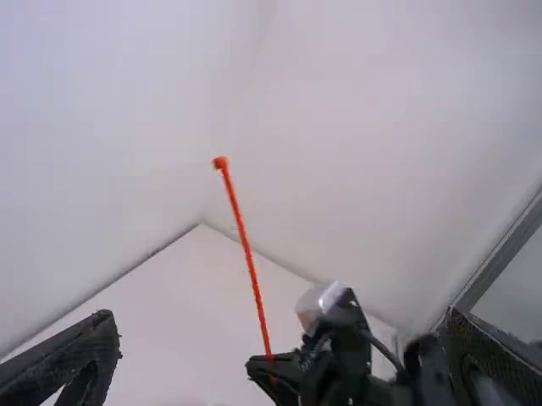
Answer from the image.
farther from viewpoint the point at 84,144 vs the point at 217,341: the point at 217,341
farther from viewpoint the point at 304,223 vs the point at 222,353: the point at 304,223
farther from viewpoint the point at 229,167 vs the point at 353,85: the point at 229,167
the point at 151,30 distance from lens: 0.502 meters
